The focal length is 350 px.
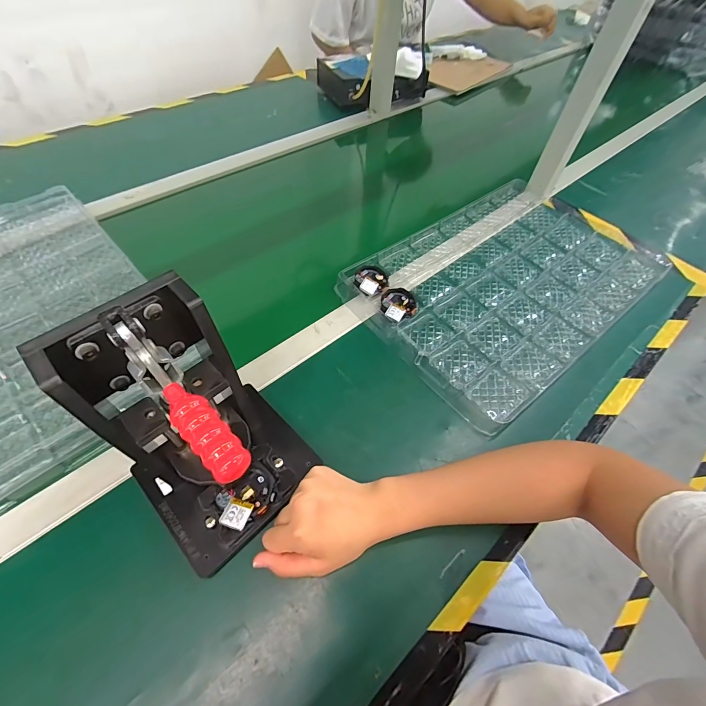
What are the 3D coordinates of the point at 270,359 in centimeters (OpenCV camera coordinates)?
(-10.3, 0.8, 44.1)

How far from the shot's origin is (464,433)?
1.321 ft

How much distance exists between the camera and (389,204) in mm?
1084

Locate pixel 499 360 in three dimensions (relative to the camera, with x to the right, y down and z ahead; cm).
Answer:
(18.8, 0.9, 45.4)

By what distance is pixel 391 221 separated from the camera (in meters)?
1.117

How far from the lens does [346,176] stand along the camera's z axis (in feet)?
3.258

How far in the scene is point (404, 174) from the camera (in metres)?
1.032

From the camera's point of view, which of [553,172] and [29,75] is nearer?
[553,172]

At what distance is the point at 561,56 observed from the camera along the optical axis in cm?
120.0

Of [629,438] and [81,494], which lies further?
[629,438]

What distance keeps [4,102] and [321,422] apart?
1.799 meters

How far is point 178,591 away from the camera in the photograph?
0.307 metres

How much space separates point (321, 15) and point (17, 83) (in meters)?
1.120

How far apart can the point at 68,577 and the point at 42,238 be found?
18.73 inches

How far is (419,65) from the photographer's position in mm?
828

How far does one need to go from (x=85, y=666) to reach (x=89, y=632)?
2.2 centimetres

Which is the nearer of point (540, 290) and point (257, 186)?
point (540, 290)

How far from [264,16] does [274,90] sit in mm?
1227

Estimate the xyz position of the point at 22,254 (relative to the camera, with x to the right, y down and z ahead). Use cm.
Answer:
(-47.3, -14.2, 50.6)

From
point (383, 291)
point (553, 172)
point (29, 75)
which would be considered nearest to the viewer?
point (383, 291)

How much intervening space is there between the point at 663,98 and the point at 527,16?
1.811ft

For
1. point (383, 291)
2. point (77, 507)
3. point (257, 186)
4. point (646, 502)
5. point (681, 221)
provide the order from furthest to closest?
1. point (257, 186)
2. point (681, 221)
3. point (383, 291)
4. point (77, 507)
5. point (646, 502)

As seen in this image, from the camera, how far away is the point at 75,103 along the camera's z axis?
1.407m
